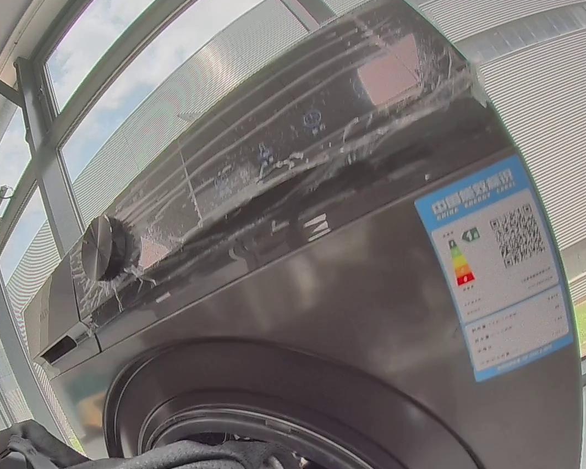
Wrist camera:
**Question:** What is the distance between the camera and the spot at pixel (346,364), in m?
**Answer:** 0.169 m

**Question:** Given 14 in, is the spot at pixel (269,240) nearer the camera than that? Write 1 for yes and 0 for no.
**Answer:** 1

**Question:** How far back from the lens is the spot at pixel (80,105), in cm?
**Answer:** 130.0 cm

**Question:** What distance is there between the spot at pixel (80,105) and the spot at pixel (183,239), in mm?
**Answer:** 1719 mm

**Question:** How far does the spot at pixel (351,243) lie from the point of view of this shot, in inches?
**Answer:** 6.5 in

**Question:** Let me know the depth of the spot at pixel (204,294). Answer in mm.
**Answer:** 195 mm

